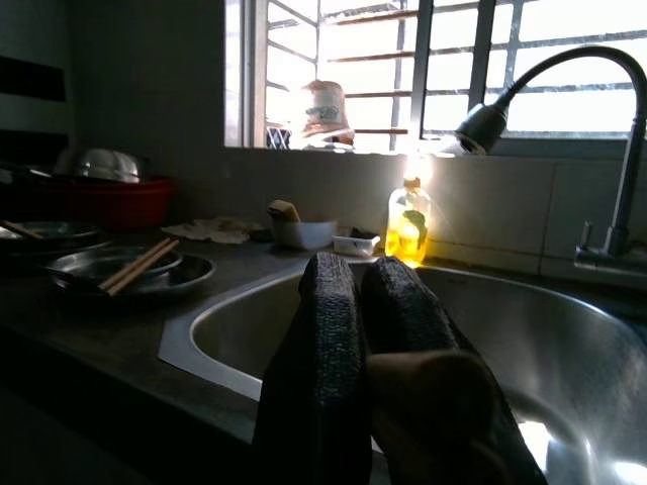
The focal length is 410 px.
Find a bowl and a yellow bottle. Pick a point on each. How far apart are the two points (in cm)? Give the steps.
Bowl: at (293, 234), depth ≈ 74.5 cm
Yellow bottle: at (409, 202), depth ≈ 69.6 cm
Offset in the image plane ≈ 20.8 cm
Depth offset = 74.5 - 69.6 = 4.9 cm
Distance = √(offset in the image plane² + depth offset²) = √(20.8² + 4.9²) = 21.4 cm
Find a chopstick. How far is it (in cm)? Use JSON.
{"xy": [23, 231], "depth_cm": 60.9}
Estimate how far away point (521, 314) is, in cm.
61.0
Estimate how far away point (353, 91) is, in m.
1.003
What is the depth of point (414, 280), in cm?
8.6
